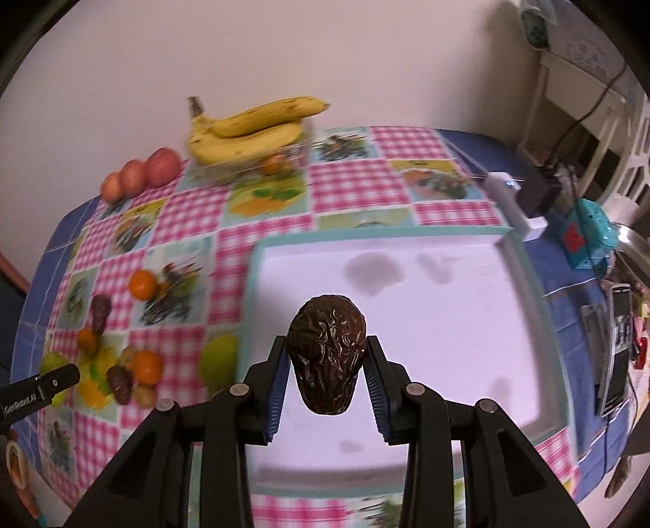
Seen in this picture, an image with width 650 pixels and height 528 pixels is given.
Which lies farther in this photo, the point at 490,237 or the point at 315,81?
the point at 315,81

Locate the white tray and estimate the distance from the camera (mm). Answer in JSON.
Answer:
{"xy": [447, 325], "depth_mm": 211}

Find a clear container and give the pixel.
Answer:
[252,163]

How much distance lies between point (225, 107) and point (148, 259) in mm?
311

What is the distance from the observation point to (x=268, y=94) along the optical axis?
352 millimetres

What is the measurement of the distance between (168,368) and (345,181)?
0.316 meters

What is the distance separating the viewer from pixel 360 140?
1.270 feet

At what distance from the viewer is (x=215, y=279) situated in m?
0.263

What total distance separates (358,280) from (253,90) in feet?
1.282

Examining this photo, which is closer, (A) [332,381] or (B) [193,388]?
(A) [332,381]

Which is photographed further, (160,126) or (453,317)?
(160,126)

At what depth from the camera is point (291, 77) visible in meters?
0.329

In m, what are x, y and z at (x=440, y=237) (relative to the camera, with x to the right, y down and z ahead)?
(0.126, -0.045, 0.245)

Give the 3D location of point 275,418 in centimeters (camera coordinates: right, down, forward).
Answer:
(-1.7, 4.7, 7.4)

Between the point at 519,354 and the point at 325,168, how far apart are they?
1.154 ft

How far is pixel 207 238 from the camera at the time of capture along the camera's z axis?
0.290 meters

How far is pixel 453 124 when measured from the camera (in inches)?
15.90

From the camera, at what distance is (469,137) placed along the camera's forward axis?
400mm

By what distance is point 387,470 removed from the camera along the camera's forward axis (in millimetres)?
153
